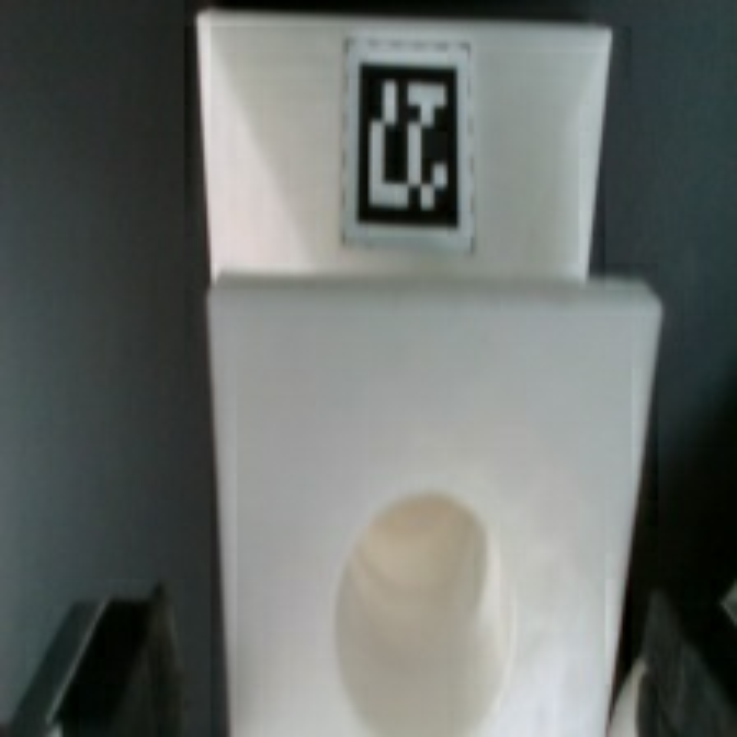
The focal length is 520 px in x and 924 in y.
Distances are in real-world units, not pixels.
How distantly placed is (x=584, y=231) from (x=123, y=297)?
111mm

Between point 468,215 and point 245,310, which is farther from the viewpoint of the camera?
point 468,215

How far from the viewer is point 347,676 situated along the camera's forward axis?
0.079 m

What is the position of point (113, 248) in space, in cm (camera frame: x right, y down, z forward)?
(-6.4, -1.6, 12.8)

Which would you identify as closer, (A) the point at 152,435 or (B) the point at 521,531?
(B) the point at 521,531

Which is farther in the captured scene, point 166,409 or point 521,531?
point 166,409

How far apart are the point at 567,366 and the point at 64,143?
0.381 feet

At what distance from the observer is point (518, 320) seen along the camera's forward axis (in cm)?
6.6

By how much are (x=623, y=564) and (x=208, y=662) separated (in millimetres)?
121

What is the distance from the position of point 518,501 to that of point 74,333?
11.5cm

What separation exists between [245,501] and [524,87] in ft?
0.259

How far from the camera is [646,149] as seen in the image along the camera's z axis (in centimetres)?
12.6

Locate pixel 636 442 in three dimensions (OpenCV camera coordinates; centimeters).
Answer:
(3.5, 0.6, 7.0)

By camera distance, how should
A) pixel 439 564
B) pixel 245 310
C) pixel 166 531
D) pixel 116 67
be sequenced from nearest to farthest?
pixel 245 310
pixel 439 564
pixel 116 67
pixel 166 531

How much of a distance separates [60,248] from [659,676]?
0.136m

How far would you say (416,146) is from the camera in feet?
0.364

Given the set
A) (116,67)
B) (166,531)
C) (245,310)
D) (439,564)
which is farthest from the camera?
(166,531)

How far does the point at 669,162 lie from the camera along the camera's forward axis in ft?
0.417

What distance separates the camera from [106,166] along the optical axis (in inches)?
4.89

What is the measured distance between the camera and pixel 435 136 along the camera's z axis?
11.1 centimetres

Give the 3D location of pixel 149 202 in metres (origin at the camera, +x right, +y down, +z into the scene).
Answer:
(-0.054, -0.022, 0.126)

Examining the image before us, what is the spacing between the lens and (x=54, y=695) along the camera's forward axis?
65 millimetres

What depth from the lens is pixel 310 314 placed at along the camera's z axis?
0.065 m
